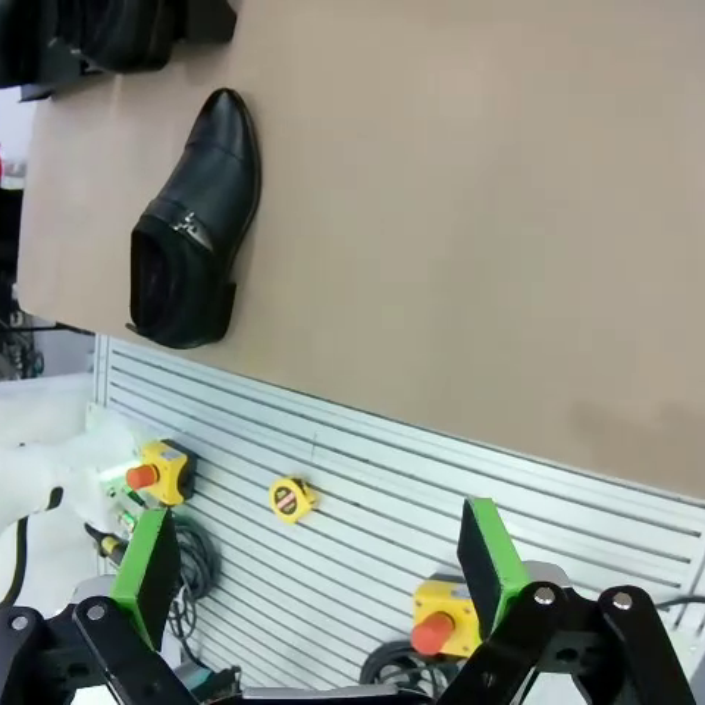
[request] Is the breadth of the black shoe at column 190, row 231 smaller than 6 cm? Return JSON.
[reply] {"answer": false}
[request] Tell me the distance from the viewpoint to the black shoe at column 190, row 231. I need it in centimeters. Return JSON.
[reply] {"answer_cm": 48.6}
